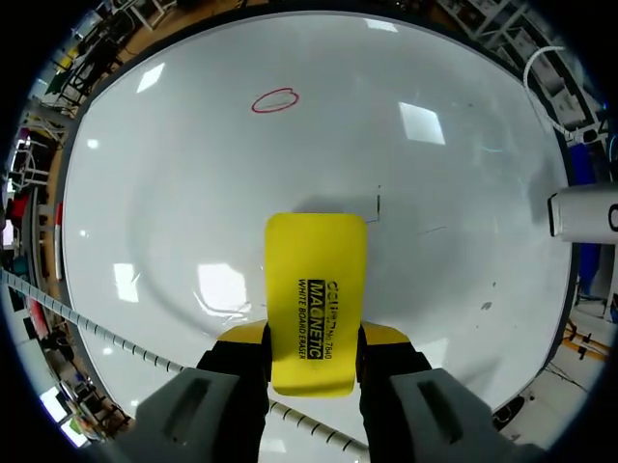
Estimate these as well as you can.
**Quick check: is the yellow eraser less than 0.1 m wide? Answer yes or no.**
Yes.

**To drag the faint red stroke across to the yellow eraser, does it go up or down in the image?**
Down.

